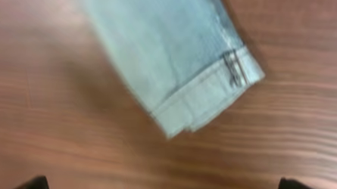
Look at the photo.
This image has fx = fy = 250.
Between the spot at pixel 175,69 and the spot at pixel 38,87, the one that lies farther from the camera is the spot at pixel 38,87.
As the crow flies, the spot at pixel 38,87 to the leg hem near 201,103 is 8.4 inches.
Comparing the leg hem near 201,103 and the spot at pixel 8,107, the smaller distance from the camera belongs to the leg hem near 201,103.
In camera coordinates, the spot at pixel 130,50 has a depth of 10.9 inches.
